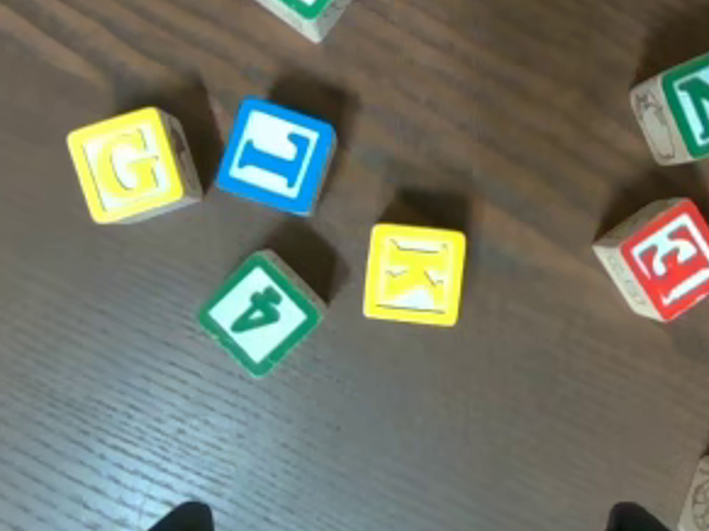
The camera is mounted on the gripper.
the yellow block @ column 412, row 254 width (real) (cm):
2.9
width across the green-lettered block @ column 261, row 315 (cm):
3.2
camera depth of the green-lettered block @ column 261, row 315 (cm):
25.1
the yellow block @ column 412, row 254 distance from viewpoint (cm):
25.1
